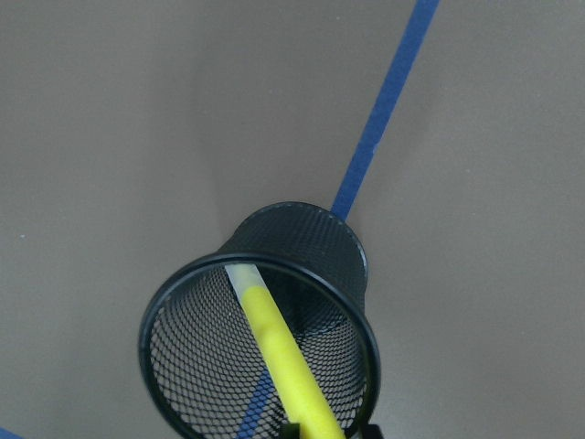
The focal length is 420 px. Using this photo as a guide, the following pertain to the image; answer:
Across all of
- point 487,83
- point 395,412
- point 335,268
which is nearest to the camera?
point 335,268

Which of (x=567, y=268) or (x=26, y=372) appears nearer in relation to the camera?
(x=567, y=268)

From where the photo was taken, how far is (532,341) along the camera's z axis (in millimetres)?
232

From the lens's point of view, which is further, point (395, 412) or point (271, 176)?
point (395, 412)

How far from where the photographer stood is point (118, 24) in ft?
0.74

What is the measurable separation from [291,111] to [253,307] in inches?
4.15

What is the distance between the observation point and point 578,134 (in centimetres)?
20.2

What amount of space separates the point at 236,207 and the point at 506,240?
147 millimetres

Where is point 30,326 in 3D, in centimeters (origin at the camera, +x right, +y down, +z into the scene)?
(-17.9, 7.4, 28.7)

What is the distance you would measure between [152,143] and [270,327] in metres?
0.13

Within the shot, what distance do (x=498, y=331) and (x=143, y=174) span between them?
0.22 metres

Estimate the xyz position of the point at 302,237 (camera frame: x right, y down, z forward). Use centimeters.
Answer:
(0.4, 0.9, 18.6)

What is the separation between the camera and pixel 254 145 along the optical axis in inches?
9.05

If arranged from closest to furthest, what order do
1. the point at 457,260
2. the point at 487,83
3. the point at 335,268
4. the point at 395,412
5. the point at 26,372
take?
the point at 335,268 < the point at 487,83 < the point at 457,260 < the point at 395,412 < the point at 26,372

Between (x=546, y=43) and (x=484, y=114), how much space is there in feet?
0.13

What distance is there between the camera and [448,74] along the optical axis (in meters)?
0.20

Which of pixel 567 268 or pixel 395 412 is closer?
pixel 567 268

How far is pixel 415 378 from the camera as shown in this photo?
0.817ft

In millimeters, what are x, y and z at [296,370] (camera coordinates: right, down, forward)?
(1, 55, 151)

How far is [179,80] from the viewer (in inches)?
8.95

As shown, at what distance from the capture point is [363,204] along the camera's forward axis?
0.23 metres

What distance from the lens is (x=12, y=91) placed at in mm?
245

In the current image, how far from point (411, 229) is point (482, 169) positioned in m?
0.05
